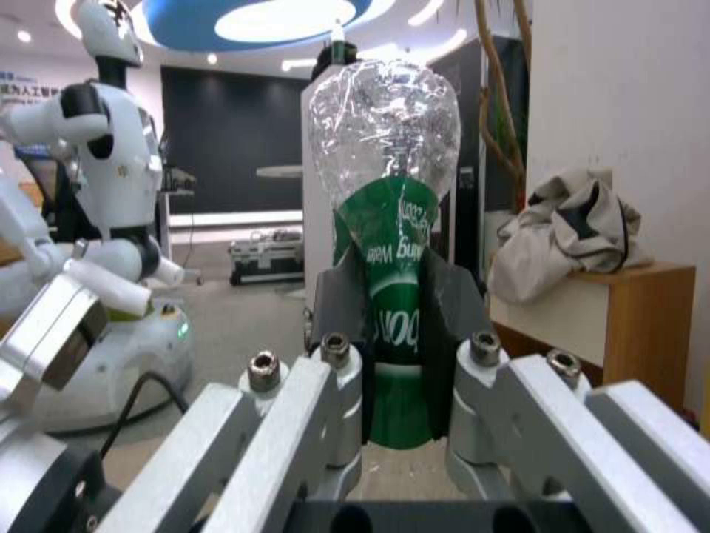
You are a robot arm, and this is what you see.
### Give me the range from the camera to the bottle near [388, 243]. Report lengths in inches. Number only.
4

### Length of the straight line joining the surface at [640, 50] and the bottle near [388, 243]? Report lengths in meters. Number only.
1.50

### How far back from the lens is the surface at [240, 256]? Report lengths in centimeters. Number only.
313

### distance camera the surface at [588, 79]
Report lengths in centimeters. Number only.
134

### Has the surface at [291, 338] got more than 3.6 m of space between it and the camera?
No.

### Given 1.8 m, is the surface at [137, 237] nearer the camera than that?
Yes.

